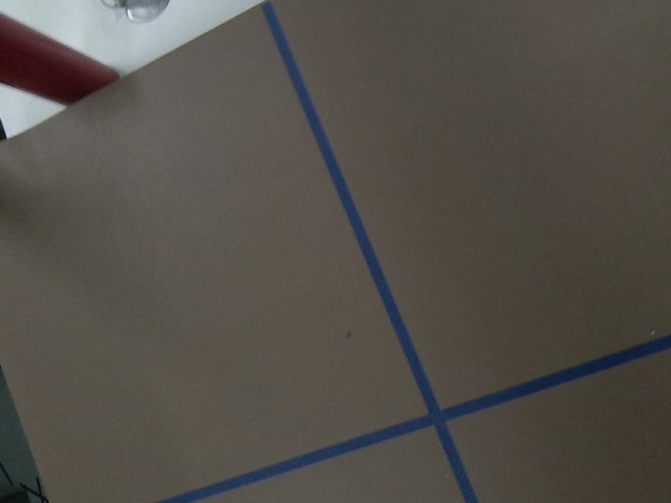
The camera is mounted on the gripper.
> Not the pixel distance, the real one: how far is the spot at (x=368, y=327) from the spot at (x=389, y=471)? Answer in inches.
4.7 in
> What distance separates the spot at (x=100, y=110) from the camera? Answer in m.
0.492 m
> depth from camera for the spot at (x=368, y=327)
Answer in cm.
44.1 cm
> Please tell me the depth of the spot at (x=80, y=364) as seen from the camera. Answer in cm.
49.5 cm
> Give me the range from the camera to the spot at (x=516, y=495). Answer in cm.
41.9 cm
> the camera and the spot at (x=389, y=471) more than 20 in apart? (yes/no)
No
